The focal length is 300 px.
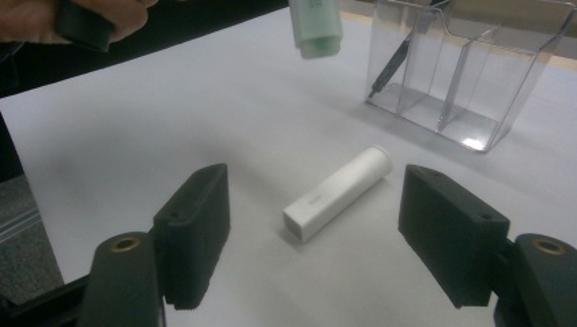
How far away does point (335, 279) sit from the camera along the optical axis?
0.174 metres

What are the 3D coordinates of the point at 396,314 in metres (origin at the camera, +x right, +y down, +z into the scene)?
(0.058, 0.081, 0.157)

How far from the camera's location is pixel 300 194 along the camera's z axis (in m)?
0.225

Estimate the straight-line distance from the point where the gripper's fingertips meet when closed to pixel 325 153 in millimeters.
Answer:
148

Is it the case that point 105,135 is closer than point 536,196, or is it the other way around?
point 536,196

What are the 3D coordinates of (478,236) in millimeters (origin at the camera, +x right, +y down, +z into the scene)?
(44, 17, 67)

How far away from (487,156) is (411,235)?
195mm

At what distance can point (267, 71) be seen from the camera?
0.381 m

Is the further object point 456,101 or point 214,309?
point 456,101

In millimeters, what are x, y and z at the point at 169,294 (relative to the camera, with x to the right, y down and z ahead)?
(-28, 31, 69)

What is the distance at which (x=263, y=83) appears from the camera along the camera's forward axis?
14.06 inches

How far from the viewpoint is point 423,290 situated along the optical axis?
0.544ft

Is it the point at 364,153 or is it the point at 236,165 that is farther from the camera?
the point at 236,165

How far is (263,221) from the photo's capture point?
0.208 meters

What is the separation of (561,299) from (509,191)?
20.2 centimetres

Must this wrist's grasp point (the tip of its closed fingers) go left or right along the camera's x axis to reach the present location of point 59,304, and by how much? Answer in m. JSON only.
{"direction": "left", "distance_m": 0.057}

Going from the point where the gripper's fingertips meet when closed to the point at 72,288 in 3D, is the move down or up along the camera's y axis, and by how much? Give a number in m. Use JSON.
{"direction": "down", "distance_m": 0.020}

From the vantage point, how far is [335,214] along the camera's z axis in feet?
0.656

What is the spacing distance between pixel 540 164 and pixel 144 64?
465mm

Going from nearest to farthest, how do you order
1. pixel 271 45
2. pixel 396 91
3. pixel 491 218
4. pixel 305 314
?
pixel 491 218, pixel 305 314, pixel 396 91, pixel 271 45

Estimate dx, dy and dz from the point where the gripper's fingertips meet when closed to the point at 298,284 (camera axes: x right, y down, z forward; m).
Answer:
(-0.003, 0.064, 0.061)

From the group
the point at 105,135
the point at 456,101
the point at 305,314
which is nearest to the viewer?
the point at 305,314

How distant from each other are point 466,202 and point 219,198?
6.7cm

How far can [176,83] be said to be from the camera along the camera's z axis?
371 millimetres

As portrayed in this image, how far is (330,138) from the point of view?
273mm

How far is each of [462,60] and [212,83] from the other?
0.266 metres

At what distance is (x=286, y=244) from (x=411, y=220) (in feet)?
0.364
